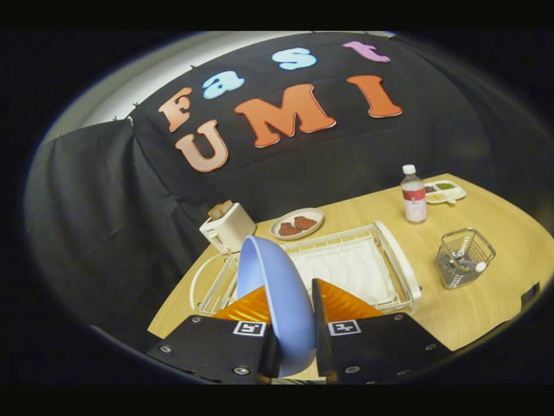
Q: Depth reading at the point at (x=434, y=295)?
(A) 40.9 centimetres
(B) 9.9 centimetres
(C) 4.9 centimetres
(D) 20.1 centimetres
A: D
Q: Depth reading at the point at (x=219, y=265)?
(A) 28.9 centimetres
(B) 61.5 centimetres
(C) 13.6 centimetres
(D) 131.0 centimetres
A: B
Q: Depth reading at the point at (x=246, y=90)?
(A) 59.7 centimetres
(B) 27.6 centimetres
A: A
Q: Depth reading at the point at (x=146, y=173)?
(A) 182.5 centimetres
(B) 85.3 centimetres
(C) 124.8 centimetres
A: B
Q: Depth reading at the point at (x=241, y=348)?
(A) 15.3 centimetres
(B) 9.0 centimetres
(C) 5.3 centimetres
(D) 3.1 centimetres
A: C
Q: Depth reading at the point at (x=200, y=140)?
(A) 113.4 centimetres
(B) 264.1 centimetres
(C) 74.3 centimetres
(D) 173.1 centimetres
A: C
